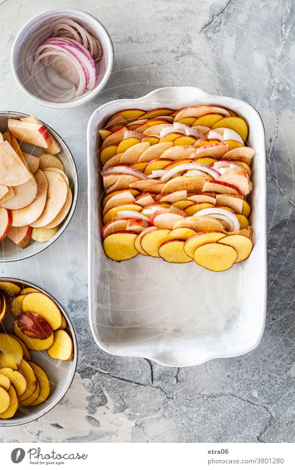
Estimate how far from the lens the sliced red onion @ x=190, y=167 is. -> around 70.9 centimeters
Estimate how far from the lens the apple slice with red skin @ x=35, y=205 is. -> around 73.4 centimeters
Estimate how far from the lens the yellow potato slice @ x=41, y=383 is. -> around 76.2 centimeters
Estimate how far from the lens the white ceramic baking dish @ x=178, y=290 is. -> around 76.8 centimeters
